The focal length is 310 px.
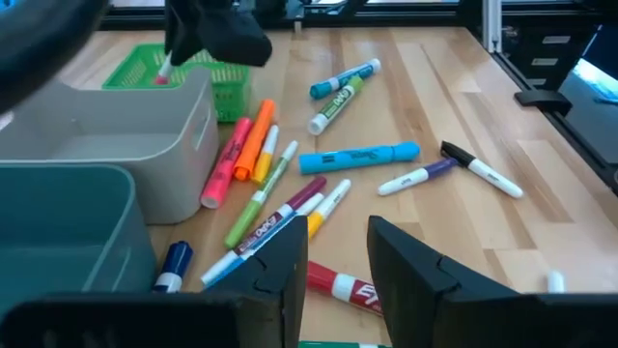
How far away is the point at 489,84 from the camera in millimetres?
427

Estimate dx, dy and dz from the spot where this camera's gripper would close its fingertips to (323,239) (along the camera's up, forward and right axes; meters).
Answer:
(-0.031, 0.144, -0.001)

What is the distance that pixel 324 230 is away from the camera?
10.23 inches

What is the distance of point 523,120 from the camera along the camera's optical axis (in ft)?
1.20

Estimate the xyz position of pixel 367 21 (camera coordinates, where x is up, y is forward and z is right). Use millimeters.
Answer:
(287, 575, 104)

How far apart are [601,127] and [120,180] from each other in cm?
228.8

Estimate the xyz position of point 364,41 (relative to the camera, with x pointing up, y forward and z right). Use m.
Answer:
(0.233, 0.534, 0.091)

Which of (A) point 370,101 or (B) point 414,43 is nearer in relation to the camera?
(A) point 370,101

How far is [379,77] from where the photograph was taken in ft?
1.45

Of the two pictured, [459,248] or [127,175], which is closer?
[127,175]

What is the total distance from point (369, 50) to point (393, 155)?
270mm

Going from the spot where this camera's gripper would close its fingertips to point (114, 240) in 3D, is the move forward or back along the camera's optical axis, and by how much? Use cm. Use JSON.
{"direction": "forward", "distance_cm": 5.4}

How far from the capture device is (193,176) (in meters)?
0.25

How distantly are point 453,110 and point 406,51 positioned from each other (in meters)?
0.17

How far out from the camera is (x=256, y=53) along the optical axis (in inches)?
10.88

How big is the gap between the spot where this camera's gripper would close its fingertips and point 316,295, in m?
0.13

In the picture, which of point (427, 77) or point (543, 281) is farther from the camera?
point (427, 77)

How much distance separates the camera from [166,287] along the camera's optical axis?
0.21 metres

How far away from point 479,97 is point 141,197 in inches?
15.85

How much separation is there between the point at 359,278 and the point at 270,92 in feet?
0.92

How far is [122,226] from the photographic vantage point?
6.71 inches

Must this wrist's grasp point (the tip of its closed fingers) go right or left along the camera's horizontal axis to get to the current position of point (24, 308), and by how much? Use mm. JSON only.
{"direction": "left", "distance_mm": 43}

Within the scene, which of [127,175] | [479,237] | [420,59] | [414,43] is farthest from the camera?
[414,43]

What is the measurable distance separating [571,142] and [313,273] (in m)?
0.32

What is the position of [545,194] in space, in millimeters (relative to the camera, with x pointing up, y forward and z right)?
(-16, 285, 215)

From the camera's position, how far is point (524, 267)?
234 millimetres

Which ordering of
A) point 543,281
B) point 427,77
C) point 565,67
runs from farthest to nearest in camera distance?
point 565,67 > point 427,77 > point 543,281
